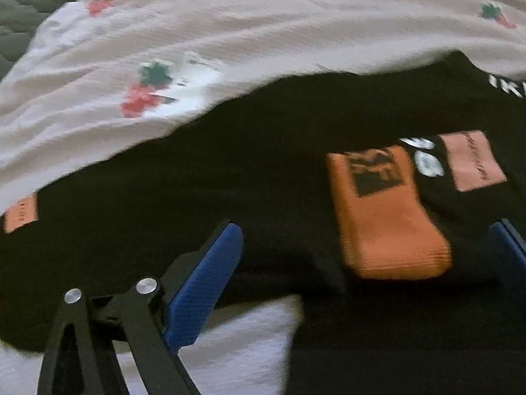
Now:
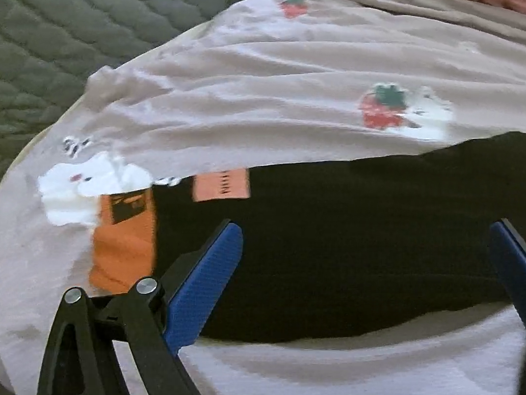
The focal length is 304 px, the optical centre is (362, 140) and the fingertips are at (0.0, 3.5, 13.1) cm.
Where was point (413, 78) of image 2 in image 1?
[189, 44]
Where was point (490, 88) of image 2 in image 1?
[278, 30]
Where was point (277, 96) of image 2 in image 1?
[60, 108]
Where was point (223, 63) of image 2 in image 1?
[28, 89]
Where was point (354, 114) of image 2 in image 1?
[117, 106]
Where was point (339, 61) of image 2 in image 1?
[118, 50]
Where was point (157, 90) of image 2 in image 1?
out of view
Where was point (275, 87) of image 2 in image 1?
[61, 100]
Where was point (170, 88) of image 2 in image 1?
out of view
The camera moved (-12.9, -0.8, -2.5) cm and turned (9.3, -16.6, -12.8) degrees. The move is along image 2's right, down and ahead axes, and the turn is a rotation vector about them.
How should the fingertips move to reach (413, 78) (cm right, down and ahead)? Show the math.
Match in image 1: (189, 44)
Lens distortion: too large to triangulate
Depth by eye: about 31.9 cm
Right of the camera: about 5.4 cm
Down from the camera: about -6.7 cm
From the fingertips = (right, down, depth) - fingertips = (5.4, -6.7, 31.9) - (0.0, 3.5, 13.1) = (5.4, -10.2, 18.8) cm
Is that point where the fingertips would close? no
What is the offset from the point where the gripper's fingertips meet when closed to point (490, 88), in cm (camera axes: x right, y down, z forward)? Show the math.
Match in image 1: (278, 30)
Lens distortion: too large to triangulate
Depth by eye: about 32.2 cm
Right of the camera: about 14.6 cm
Down from the camera: about -6.0 cm
From the fingertips = (right, down, depth) - fingertips = (14.6, -6.0, 32.2) - (0.0, 3.5, 13.1) = (14.6, -9.5, 19.1) cm
Is that point where the fingertips would close? no
